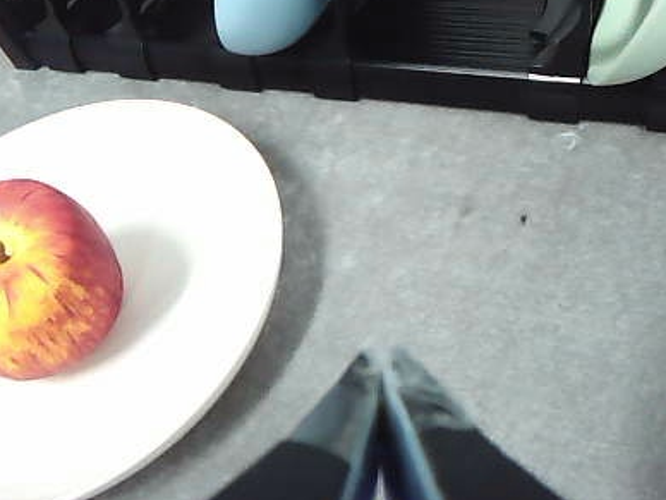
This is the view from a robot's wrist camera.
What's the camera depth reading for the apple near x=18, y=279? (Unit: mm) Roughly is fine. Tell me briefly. The camera is 278 millimeters from the apple near x=18, y=279.
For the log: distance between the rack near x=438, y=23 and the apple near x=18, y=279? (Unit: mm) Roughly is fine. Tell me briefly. Just about 234 millimeters.
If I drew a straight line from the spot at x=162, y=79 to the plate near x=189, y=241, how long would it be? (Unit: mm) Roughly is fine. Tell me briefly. The distance is about 122 millimeters.
